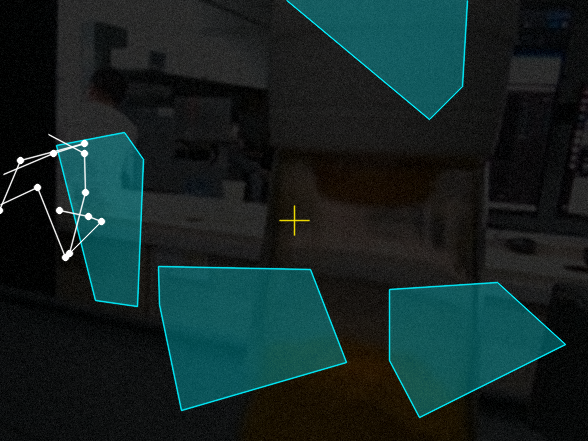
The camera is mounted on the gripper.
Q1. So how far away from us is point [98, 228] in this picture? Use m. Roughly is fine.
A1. 1.6

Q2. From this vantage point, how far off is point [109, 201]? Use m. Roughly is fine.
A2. 1.9

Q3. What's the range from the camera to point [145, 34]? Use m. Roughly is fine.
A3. 5.0

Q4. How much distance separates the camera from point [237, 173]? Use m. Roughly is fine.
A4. 4.9

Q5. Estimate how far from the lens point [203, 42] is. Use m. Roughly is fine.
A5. 5.6

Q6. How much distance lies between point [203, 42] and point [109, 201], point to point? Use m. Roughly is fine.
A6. 4.0

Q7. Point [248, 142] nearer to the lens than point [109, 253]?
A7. no

